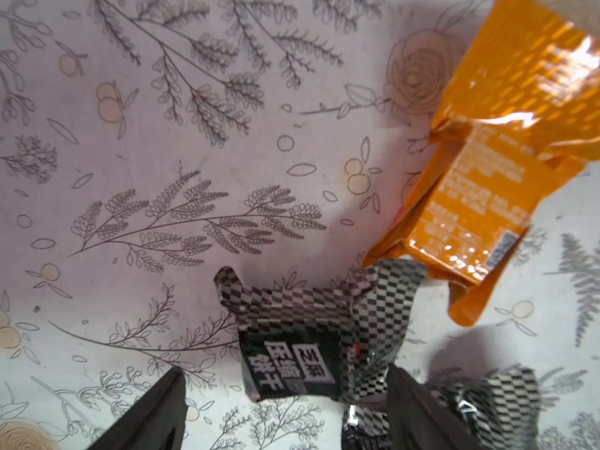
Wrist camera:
Please tell me the depth of the surface at x=321, y=96 as seen from the camera. Answer in millimetres.
90

How far away does the surface at x=416, y=265 sit from the point where this was shot in millimetres?
83

200 mm: is the surface at x=130, y=43 farther than that from the camera?
no

Along the viewing direction, how far away is the surface at x=186, y=207 in millimetres?
98

